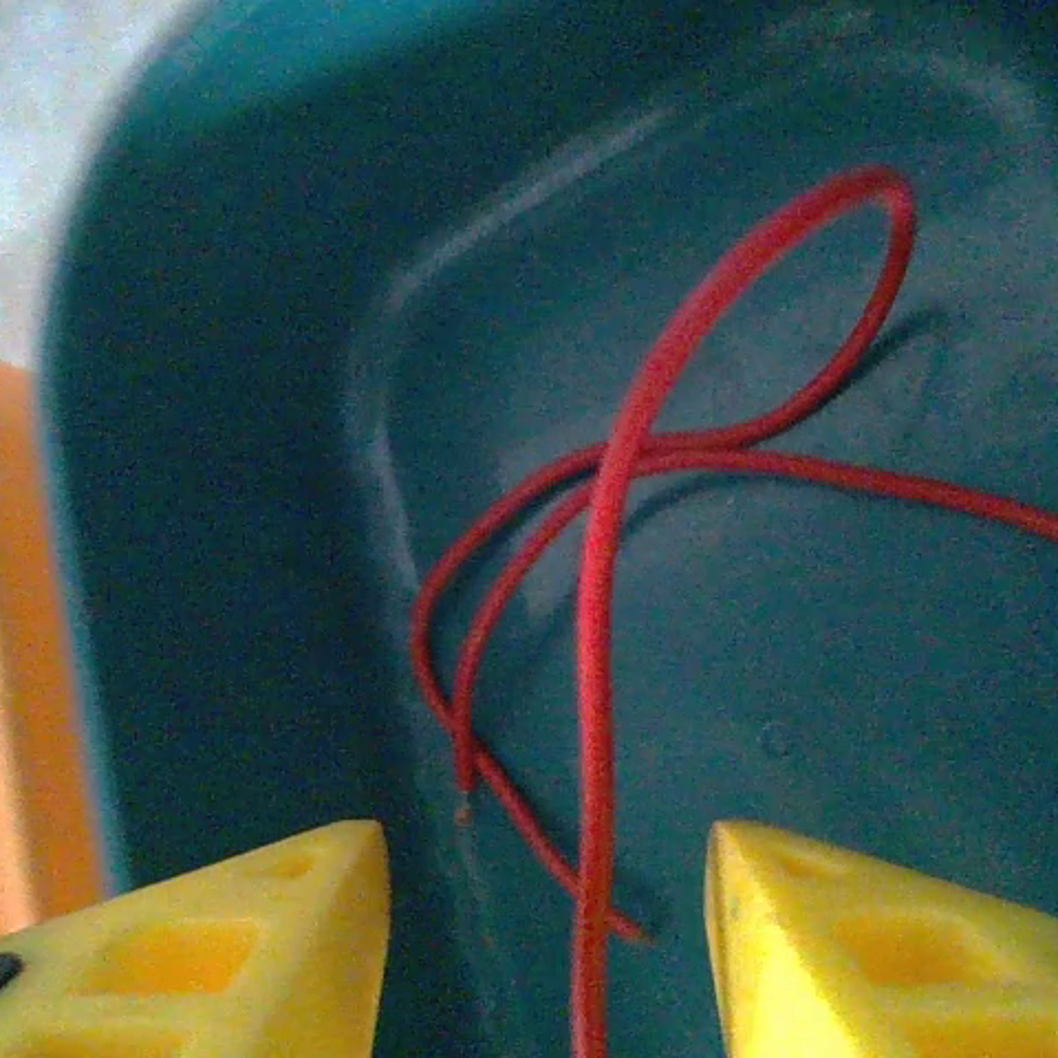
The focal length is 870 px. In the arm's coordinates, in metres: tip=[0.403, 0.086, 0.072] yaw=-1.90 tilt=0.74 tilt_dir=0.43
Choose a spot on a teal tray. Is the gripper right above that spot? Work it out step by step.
Teal tray: at (212, 331)
Where the gripper would land: (731, 769)
Error right in the image ≈ -0.081 m
Error up in the image ≈ 0.076 m
Image right, in the arm's axes = (cos(yaw), sin(yaw)) = (cos(-1.90), sin(-1.90)) = (-0.323, -0.946)
Image up, in the arm's axes = (-sin(yaw), cos(yaw)) = (0.946, -0.323)
Move = error right × image right + error up × image up = -0.081 × (-0.323, -0.946) + 0.076 × (0.946, -0.323) = (0.098, 0.052) m
New position = tip + move = (0.403, 0.086) + (0.098, 0.052) = (0.501, 0.138) m
Length of the move = √(0.098² + 0.052²) = 0.111 m
Lined up (within 0.02 m)? 0.111 ≥ 0.02, so no
